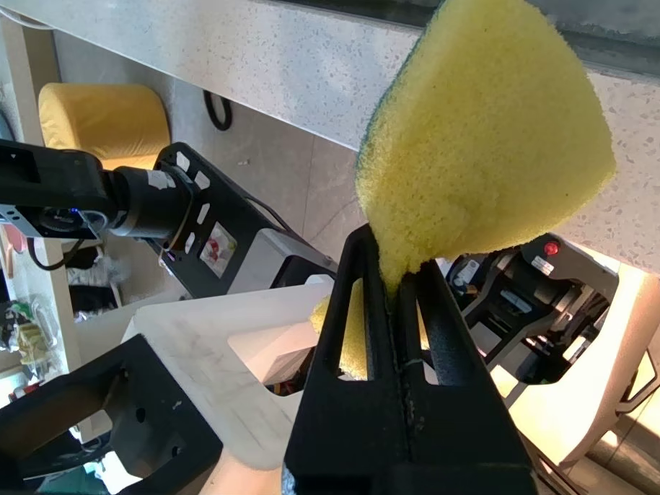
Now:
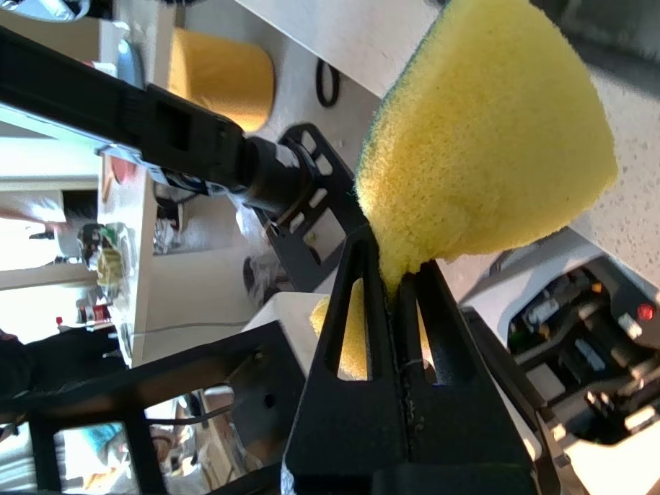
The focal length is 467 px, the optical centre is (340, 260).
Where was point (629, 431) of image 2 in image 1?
[568, 362]
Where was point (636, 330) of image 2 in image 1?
[548, 267]
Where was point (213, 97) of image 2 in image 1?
[106, 145]
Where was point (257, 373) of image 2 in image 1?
[127, 391]
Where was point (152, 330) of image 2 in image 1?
hidden
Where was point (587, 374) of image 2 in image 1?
[518, 320]
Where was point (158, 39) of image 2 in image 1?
[17, 95]
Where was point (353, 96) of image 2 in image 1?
[244, 116]
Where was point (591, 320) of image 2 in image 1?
[509, 269]
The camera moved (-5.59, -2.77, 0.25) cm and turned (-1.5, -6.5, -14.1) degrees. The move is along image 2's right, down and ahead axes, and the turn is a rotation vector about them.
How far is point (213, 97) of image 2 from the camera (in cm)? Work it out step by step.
In image 1: (106, 145)
Lens distortion: small
Corrected for the turn = (106, 145) rotated by (1.5, 6.5, 14.1) degrees = (201, 92)
Parallax in x = 201 - 213 = -12 px
Pixels from centre = 201 - 340 = -139 px
Depth = (focal length * move right - pixels from centre * move ahead) / parallax = (467 * (-5.59) - (-139) * 0.25) / (-12) = (-2610.53 - (-34.75)) / (-12) = -2575.78 / (-12) = 214.6 cm
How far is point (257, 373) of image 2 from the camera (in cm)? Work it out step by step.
In image 1: (127, 391)
Lens distortion: small
Corrected for the turn = (127, 391) rotated by (1.5, 6.5, 14.1) degrees = (166, 326)
Parallax in x = 166 - 257 = -91 px
Pixels from centre = 166 - 340 = -174 px
Depth = (focal length * move right - pixels from centre * move ahead) / parallax = (467 * (-5.59) - (-174) * 0.25) / (-91) = (-2610.53 - (-43.5)) / (-91) = -2567.03 / (-91) = 28.2 cm
